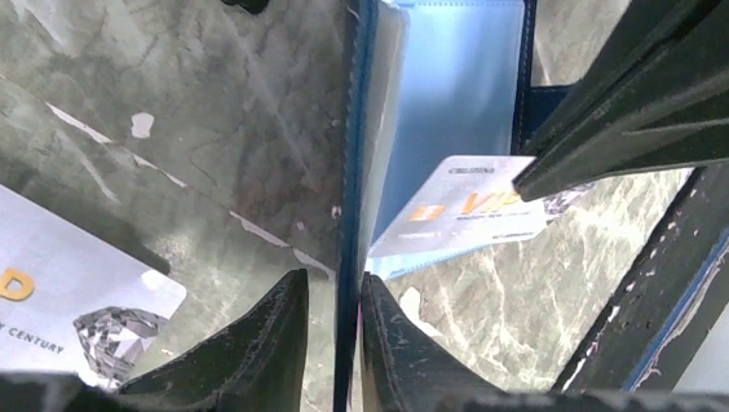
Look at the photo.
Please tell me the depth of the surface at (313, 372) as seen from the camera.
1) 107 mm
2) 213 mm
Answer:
2
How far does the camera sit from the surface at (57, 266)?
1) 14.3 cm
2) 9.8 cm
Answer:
1
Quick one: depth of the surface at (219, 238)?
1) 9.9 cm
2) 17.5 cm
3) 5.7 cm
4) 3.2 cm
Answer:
2
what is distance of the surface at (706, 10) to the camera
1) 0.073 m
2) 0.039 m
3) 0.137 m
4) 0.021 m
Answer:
3
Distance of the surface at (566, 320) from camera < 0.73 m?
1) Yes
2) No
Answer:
1
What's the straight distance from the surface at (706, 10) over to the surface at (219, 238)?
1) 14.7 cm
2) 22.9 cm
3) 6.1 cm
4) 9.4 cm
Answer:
1
